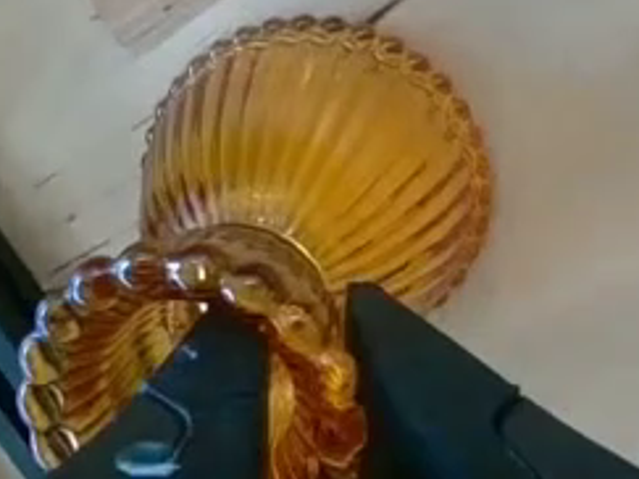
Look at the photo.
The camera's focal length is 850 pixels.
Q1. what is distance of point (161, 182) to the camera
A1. 12.5 cm

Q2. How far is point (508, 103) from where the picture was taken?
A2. 17.2 cm

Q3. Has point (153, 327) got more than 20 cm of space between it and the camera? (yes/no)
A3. no

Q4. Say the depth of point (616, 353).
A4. 18.7 cm

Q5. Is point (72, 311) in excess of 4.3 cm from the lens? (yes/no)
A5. yes

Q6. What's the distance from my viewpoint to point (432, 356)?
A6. 8.6 cm

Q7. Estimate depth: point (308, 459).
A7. 9.4 cm

